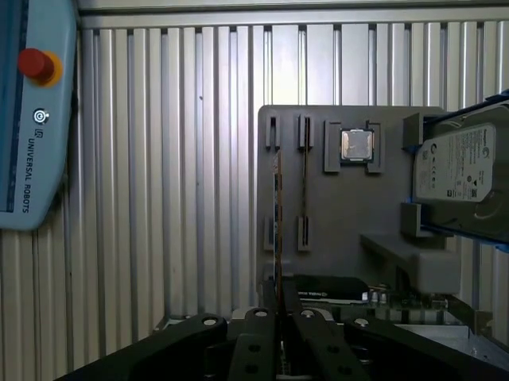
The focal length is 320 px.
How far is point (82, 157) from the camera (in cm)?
36.5
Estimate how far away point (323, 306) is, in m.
0.284
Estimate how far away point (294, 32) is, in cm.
35.3
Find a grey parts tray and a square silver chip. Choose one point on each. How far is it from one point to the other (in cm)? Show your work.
Grey parts tray: pixel (354, 198), depth ≈ 34.8 cm
Square silver chip: pixel (355, 140), depth ≈ 33.5 cm
Gap across the image ≈ 6.1 cm
Depth gap = 34.8 - 33.5 = 1.3 cm
Total distance = √(gap across the image² + depth gap²) = √(6.1² + 1.3²) = 6.2 cm
